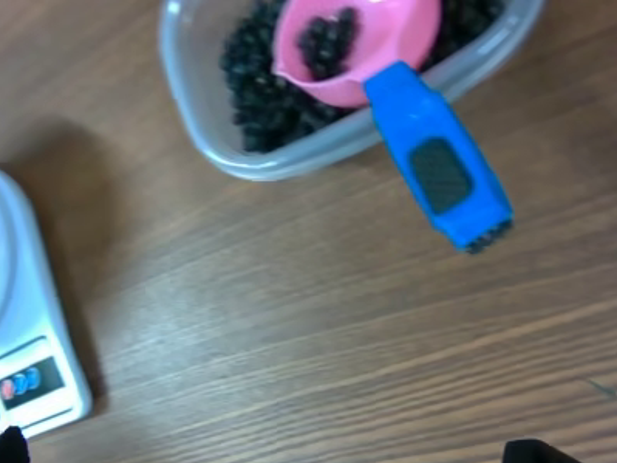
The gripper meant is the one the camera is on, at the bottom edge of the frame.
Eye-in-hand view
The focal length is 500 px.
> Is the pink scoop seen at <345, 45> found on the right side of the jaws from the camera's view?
yes
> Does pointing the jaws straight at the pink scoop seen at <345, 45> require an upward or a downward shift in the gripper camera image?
up
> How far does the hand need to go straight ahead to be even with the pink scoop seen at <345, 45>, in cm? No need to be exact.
20
